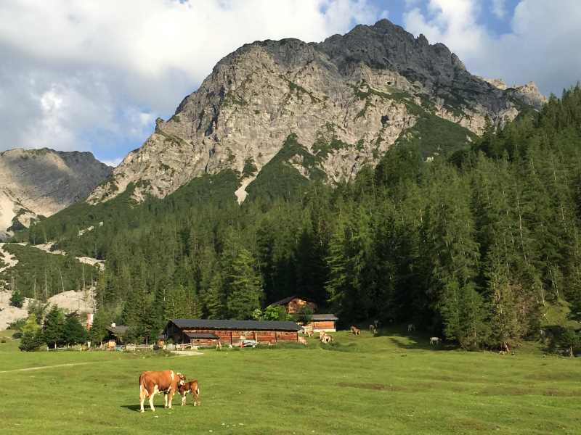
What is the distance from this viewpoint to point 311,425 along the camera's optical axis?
26.1 metres

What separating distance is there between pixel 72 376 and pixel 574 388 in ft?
140

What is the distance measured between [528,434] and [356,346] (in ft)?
170

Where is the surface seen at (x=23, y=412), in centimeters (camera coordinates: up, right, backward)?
(-1047, -1434, -2744)

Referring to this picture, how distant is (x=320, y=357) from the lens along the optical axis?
2525 inches

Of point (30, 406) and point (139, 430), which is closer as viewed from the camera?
point (139, 430)

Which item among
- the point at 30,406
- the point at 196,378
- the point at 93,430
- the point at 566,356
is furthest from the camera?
the point at 566,356

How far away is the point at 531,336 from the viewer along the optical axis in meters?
75.2

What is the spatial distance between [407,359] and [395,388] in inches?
838

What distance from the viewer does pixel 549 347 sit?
70.1m

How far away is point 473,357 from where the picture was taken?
62.8 m

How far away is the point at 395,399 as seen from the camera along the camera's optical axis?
35188 mm

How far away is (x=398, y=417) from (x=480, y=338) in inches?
1889

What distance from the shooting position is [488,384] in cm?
4434

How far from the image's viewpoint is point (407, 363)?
5803 centimetres

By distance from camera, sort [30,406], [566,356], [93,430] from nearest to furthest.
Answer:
[93,430]
[30,406]
[566,356]

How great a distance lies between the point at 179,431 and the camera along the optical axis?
79.3ft

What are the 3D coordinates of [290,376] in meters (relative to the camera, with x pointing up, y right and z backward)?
(-14.82, -0.03, -47.50)

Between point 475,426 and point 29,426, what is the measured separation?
2219 centimetres

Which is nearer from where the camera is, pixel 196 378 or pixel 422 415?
pixel 422 415

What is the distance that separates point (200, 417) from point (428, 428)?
1210 centimetres

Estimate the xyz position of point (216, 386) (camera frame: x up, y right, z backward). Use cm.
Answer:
(-1333, -582, -4031)

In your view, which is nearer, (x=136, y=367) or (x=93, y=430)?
(x=93, y=430)
